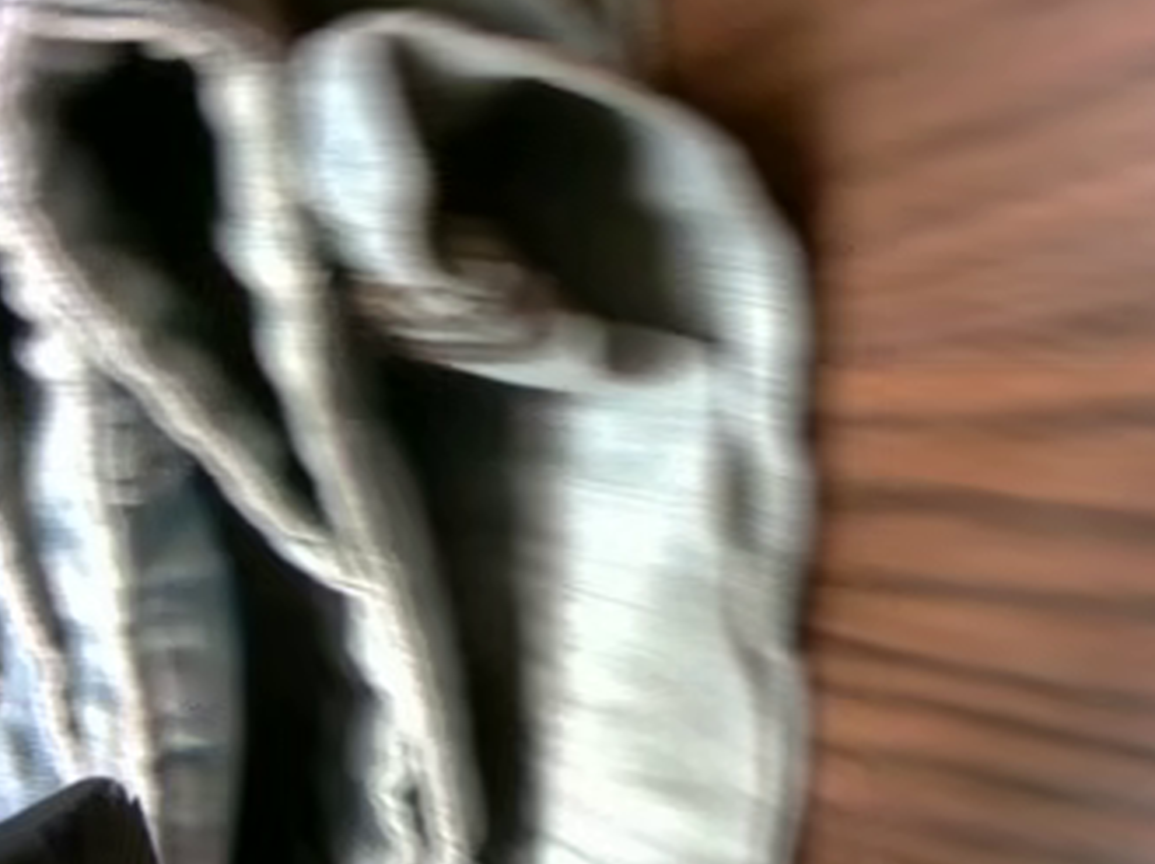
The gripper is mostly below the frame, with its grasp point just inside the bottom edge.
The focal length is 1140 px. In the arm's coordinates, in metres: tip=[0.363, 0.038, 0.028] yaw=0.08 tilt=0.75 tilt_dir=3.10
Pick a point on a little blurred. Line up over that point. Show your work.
Little blurred: pixel (253, 435)
Spot straight below the gripper: (911, 667)
Gap right in the image ≈ -0.057 m
Gap up in the image ≈ 0.023 m
Image right, in the arm's axes = (cos(yaw), sin(yaw)) = (cos(0.08), sin(0.08)) = (0.997, 0.080)
Image up, in the arm's axes = (-sin(yaw), cos(yaw)) = (-0.080, 0.997)
Move = gap right × image right + gap up × image up = -0.057 × (0.997, 0.080) + 0.023 × (-0.080, 0.997) = (-0.059, 0.018) m
New position = tip + move = (0.363, 0.038) + (-0.059, 0.018) = (0.304, 0.056) m
Distance to move = √((-0.059)² + 0.018²) = 0.062 m
Lined up before the move (within 0.02 m)? 0.062 ≥ 0.02, so no
